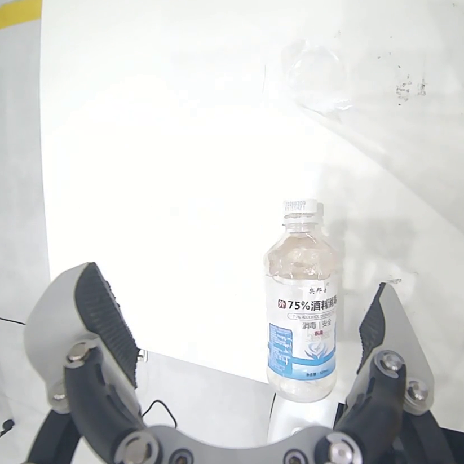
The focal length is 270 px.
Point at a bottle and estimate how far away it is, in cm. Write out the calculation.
Pixel: (302, 264)
Edges: (302, 200), (302, 401)
Size in the image = 401 - 200 = 201 px
Physical size ~ 17.5 cm
Distance from the camera = focal length * physical size / size in the image = 270 * 17.5 / 201 = 23.5 cm
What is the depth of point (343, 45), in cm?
22.1
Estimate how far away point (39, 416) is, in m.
1.461
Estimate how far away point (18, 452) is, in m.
1.610
